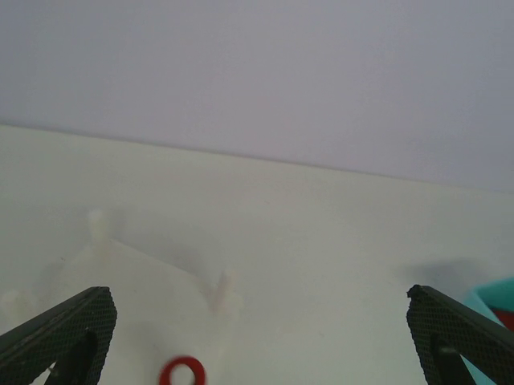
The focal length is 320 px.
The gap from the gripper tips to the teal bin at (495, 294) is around 0.37 m.
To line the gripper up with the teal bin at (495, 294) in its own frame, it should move 0.26 m right and 0.17 m down.
